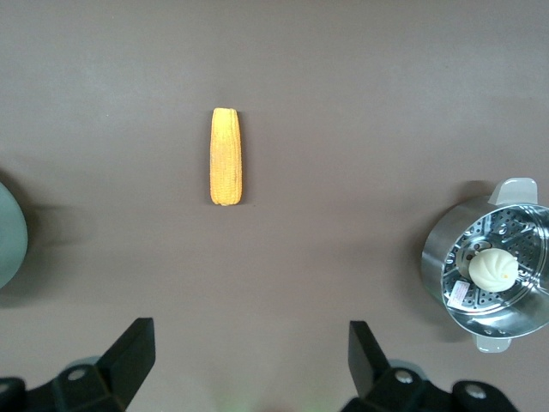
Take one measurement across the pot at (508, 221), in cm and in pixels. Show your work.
Actual span ≈ 24.5 cm
Edges: (463, 203), (532, 331)
Span in the image = sqrt((532 - 463)^2 + (331 - 203)^2) = 145 px
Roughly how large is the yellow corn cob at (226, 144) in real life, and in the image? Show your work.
Actual span ≈ 15.1 cm
Edges: (226, 108), (226, 204)
Span in the image = 204 - 108 = 96 px
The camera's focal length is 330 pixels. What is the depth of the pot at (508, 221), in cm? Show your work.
Depth = focal length * actual span / span in the image = 330 * 24.5 / 145 = 55.8 cm
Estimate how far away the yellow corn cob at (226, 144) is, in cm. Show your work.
Depth = focal length * actual span / span in the image = 330 * 15.1 / 96 = 51.9 cm
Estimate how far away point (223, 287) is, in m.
0.613
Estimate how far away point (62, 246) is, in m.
0.586
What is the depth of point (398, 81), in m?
0.541
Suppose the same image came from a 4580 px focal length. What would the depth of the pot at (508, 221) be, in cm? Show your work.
Depth = focal length * actual span / span in the image = 4580 * 24.5 / 145 = 773.9 cm
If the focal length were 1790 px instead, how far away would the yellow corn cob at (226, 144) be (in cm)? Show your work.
Depth = focal length * actual span / span in the image = 1790 * 15.1 / 96 = 281.6 cm
